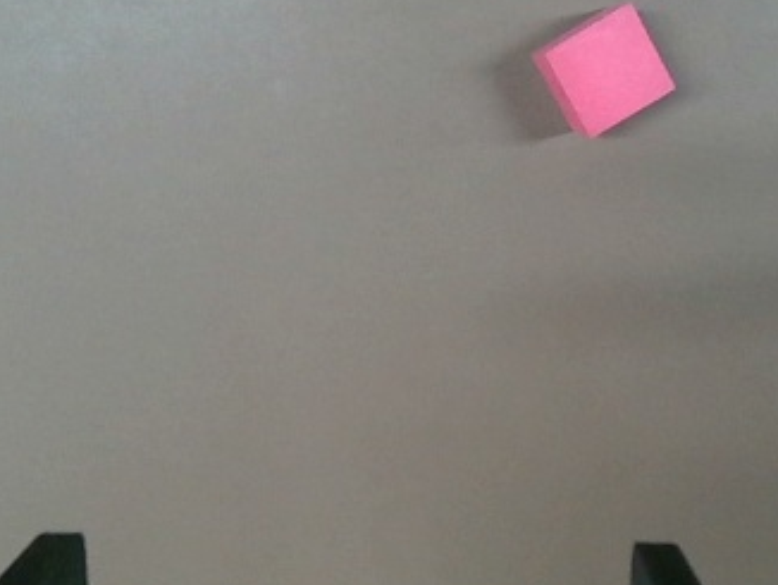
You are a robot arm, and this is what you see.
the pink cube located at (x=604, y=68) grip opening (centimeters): 6.5
